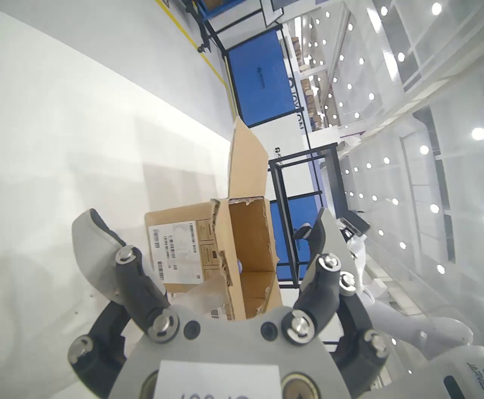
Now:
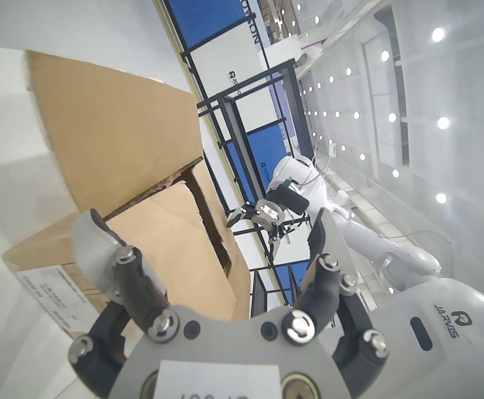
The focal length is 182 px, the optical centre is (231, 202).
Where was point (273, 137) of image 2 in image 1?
[309, 206]
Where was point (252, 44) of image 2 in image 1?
[298, 129]
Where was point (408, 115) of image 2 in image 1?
[452, 208]
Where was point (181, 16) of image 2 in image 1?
[245, 104]
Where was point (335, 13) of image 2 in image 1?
[375, 112]
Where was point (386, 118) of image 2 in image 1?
[427, 208]
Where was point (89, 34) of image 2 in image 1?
[181, 105]
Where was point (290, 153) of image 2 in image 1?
hidden
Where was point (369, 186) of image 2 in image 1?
[411, 279]
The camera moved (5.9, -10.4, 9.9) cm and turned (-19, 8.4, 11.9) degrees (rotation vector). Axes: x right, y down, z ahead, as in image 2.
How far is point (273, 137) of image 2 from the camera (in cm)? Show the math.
Match in image 1: (309, 206)
Lens distortion: small
Corrected for the turn = (309, 206) rotated by (19, -8.4, -11.9) degrees = (276, 131)
Shift in y = 131 - 137 = -6 px, too small to triangulate
Depth ≈ 290.8 cm
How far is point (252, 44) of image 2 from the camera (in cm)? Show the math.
Match in image 1: (298, 129)
Lens distortion: too large to triangulate
Depth ≈ 240.7 cm
